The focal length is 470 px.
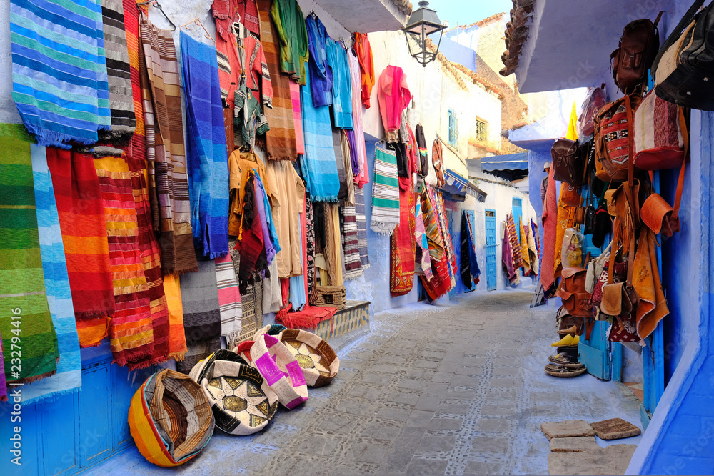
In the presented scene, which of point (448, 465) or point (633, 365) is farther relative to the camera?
point (633, 365)

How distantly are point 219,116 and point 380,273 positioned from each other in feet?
14.4

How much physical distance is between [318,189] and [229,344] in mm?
1905

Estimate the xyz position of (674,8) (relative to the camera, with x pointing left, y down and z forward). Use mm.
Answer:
(-1787, -1292, 2627)

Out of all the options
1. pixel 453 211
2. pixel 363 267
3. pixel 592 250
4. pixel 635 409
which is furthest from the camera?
pixel 453 211

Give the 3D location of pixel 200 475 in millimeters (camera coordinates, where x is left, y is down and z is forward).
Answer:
(861, 1310, 2574)

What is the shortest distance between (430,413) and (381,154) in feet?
14.2

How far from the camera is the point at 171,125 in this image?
3.09 meters

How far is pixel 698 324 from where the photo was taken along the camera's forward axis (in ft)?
6.89

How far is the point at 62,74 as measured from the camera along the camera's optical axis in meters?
2.37

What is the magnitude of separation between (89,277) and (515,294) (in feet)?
35.9

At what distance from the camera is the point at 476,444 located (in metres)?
2.94

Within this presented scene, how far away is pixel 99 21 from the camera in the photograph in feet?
8.39

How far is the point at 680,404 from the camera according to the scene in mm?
2012

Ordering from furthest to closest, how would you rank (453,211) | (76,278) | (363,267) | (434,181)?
(453,211) → (434,181) → (363,267) → (76,278)

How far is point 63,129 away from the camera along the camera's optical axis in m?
2.32

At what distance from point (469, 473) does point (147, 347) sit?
6.52ft

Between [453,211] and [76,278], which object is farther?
[453,211]

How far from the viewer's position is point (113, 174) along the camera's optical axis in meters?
2.63

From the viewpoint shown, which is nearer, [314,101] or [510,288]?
[314,101]

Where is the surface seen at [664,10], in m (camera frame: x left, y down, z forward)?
(-1.80, -1.34, 2.74)

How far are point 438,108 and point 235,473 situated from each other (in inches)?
349

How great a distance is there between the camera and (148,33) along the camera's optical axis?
296cm
